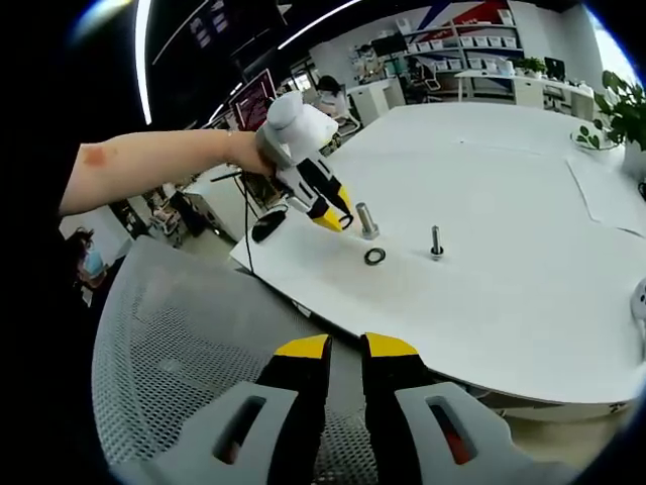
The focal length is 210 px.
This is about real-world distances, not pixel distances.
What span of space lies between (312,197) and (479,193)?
0.329 metres

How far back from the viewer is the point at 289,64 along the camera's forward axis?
321.0 cm

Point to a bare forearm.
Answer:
(151, 167)

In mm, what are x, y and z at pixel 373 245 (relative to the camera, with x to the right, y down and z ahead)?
(69, 6, 375)

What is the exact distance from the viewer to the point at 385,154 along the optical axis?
62.0 centimetres

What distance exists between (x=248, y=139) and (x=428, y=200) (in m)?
0.343

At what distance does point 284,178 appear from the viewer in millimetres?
250

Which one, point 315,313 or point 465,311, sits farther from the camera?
point 315,313

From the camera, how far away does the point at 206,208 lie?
7.535ft

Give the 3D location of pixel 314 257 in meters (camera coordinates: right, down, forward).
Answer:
(-0.041, 0.031, 0.416)

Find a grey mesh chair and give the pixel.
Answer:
(182, 333)

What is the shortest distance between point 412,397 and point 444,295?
23.7 centimetres

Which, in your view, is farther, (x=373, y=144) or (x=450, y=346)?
(x=373, y=144)

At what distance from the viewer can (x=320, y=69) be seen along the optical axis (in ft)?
11.007

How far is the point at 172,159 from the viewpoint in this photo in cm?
20.3

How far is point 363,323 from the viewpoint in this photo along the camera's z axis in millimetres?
278

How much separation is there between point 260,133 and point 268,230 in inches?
14.16

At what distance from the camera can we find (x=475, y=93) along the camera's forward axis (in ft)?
9.394

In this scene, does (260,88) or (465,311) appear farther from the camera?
(260,88)
